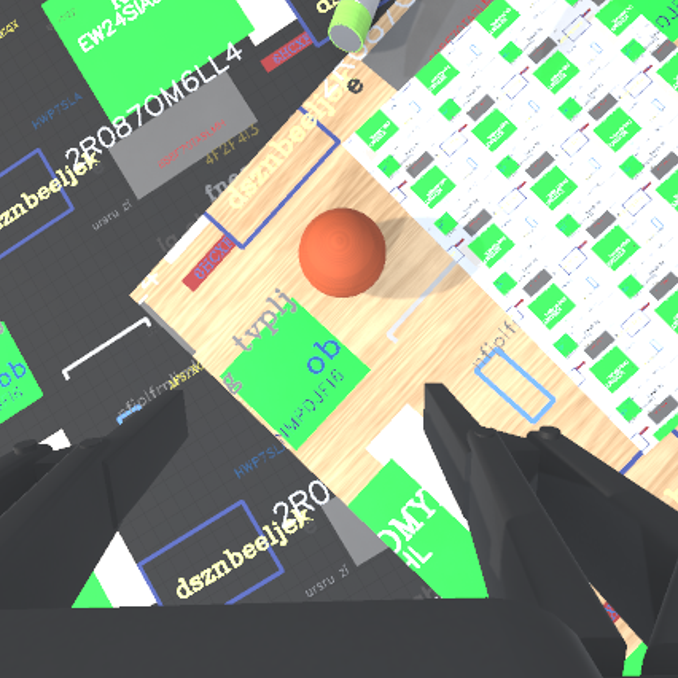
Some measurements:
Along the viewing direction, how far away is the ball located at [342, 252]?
About 10 inches
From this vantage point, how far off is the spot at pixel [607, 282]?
About 12 inches
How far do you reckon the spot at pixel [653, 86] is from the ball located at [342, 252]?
About 10 inches
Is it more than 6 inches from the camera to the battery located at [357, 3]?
Yes
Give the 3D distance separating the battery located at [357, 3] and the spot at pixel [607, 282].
About 10 inches
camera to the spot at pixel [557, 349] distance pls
About 12 inches
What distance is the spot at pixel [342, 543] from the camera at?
About 12 inches
